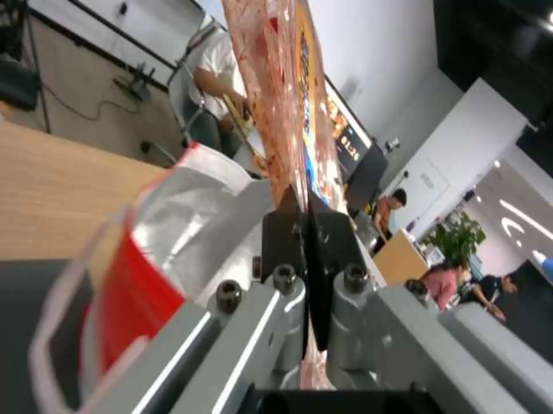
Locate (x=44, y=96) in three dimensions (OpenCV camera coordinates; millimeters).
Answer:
(-1509, -535, 1771)

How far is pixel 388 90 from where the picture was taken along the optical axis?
197.06 inches

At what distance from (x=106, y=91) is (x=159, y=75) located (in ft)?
2.142

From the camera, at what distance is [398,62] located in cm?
468.5

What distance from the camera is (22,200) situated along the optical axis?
438mm

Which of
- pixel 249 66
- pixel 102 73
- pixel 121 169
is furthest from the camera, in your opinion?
pixel 102 73

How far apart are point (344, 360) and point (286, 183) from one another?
2.47 inches

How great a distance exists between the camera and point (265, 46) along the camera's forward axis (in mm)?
125

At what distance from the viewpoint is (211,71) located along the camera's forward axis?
1726 mm

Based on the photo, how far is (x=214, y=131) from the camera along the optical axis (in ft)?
5.984

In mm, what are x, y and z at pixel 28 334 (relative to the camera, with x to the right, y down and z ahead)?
(-318, 123, 349)

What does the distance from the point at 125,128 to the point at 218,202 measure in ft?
7.447

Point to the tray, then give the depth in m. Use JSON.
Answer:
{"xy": [283, 104], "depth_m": 0.127}

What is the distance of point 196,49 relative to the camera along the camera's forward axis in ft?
5.980

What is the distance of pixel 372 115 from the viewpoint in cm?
524.6

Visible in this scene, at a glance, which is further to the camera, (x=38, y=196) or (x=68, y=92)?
(x=68, y=92)

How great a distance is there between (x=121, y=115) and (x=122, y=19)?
27.38 inches
